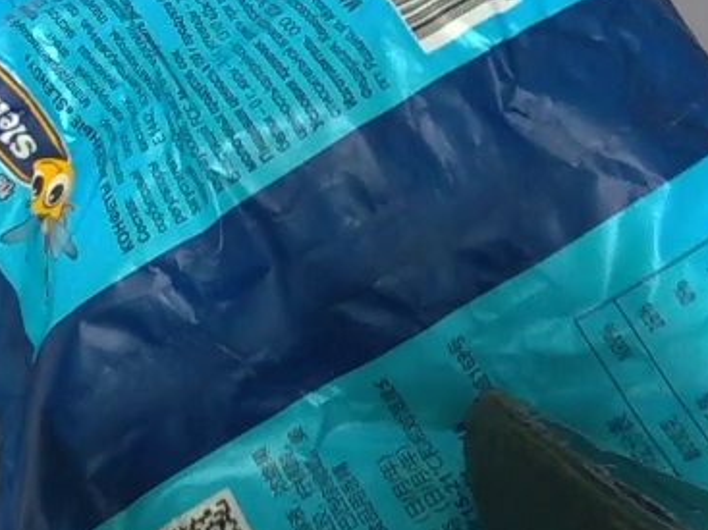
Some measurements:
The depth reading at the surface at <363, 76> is 157 millimetres.
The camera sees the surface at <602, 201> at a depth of 153 millimetres.
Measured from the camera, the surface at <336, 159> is 155 millimetres away.
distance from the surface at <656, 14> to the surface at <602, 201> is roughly 41 millimetres
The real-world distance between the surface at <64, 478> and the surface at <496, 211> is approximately 97 millimetres.
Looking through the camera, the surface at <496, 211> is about 153 millimetres away.
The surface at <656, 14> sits 168 millimetres from the camera.
